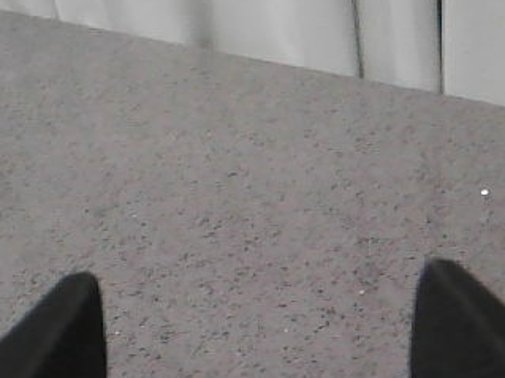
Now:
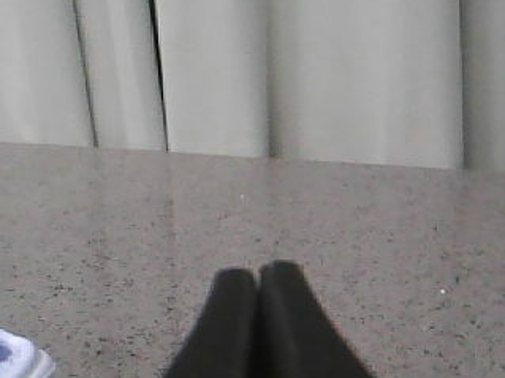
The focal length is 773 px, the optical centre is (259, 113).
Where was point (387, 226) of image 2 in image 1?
out of view
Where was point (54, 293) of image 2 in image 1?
[328, 312]
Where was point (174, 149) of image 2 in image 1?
[452, 91]
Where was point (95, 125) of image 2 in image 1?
[362, 50]
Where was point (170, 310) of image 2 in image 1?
hidden
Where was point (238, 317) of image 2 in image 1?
on the gripper
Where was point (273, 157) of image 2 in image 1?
out of view
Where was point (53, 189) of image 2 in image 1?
[319, 139]
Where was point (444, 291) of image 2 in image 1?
out of view
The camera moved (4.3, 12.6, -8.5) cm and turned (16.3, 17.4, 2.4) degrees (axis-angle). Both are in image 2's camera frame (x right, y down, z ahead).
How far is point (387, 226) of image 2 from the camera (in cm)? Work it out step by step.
Same point in image 1: out of view, so can't triangulate
Depth ≈ 54.3 cm
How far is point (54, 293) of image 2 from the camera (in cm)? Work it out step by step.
Same point in image 1: (328, 312)
Lens distortion: small
With the camera's turn undone = (328, 312) rotated by (-16.3, -17.4, -2.4) degrees = (97, 583)
Shift in y = 583 − 293 = 290 px
Pixels from centre = 583 − 113 = 470 px
Depth = (focal length × move down − pixels from centre × move ahead) ÷ shift = (773 × 12.6 − 470 × (-8.5)) ÷ 290 = (9739.8 − (-3995)) ÷ 290 = 13734.8 ÷ 290 = 47.4 cm
